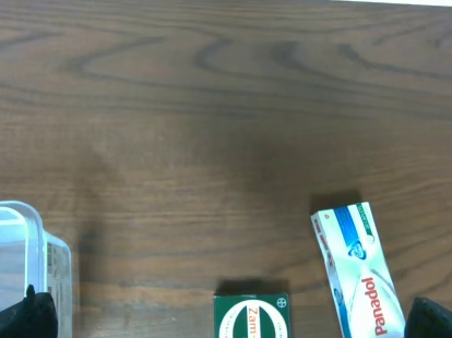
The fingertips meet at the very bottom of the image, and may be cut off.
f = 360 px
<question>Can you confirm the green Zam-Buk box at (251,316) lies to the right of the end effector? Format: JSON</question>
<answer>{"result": true}</answer>
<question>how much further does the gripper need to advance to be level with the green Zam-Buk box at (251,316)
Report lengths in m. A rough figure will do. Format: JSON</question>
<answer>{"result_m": 0.15}</answer>
